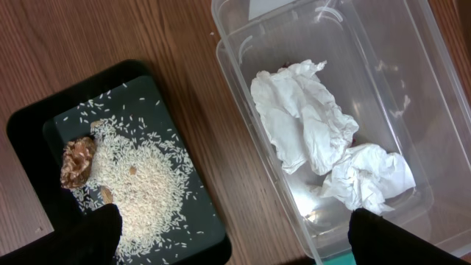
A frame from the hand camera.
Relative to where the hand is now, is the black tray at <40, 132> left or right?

Left.

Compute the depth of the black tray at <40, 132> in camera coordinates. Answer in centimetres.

31.2 centimeters.

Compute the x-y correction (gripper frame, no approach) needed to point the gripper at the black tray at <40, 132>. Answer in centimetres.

Left: 25.9 centimeters; down: 6.4 centimeters.

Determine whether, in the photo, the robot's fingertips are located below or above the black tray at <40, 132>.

Below.

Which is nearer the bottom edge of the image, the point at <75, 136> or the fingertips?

The fingertips.

